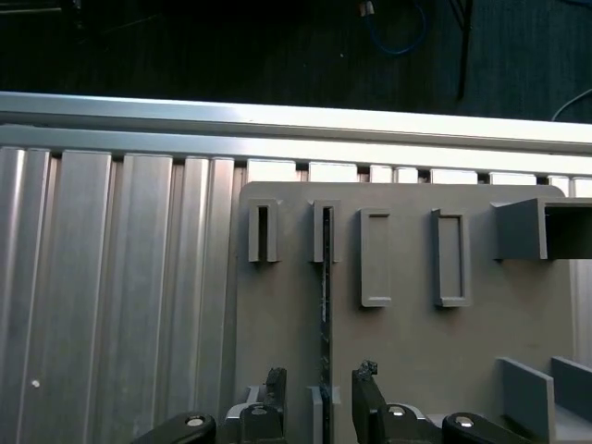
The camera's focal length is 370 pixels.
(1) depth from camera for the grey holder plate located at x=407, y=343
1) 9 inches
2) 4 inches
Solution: 1
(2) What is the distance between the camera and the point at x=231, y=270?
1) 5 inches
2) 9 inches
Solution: 2
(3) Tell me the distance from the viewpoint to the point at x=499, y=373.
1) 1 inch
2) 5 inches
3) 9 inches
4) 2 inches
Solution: 3
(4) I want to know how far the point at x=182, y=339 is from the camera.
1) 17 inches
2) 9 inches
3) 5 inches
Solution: 2
